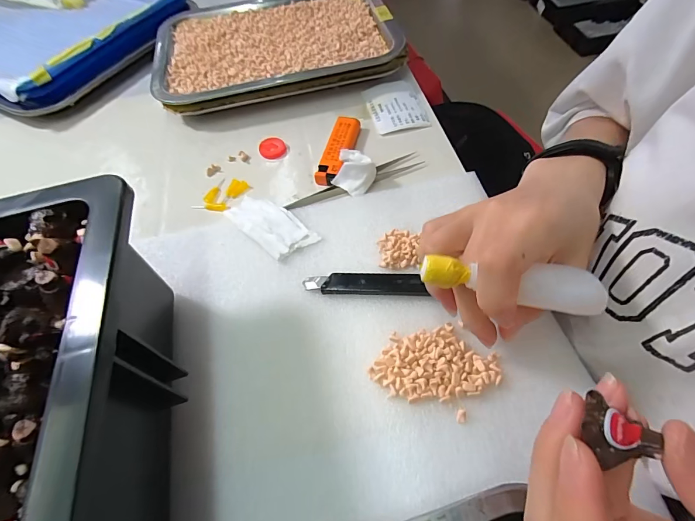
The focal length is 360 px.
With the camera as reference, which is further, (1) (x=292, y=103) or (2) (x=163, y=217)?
(1) (x=292, y=103)

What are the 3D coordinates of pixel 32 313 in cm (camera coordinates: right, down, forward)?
(-14.7, 2.5, 18.0)

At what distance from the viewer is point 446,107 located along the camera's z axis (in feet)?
2.143

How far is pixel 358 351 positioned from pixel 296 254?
0.293 feet

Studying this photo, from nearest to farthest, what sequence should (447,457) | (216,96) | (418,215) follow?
(447,457)
(418,215)
(216,96)

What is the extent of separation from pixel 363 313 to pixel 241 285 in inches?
3.58

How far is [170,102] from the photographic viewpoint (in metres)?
0.360

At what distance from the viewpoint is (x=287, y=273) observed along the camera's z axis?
270 mm

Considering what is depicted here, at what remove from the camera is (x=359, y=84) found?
381 mm

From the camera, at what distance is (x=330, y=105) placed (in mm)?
385

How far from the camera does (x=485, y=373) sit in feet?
0.702

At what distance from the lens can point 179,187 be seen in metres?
0.343

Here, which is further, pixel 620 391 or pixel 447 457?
pixel 447 457

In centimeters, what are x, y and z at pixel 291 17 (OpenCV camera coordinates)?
(-6.6, -28.8, 43.2)

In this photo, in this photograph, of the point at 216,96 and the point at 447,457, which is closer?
the point at 447,457

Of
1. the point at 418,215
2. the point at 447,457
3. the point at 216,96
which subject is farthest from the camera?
the point at 216,96

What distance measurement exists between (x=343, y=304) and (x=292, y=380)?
59mm

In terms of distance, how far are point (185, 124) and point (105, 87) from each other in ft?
0.399

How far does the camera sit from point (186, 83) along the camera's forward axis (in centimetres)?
38.0

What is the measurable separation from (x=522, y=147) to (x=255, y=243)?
0.592 metres

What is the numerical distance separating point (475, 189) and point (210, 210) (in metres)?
0.227

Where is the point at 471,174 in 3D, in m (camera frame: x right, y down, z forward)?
(0.107, -0.074, 0.305)

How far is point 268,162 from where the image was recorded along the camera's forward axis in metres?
0.349
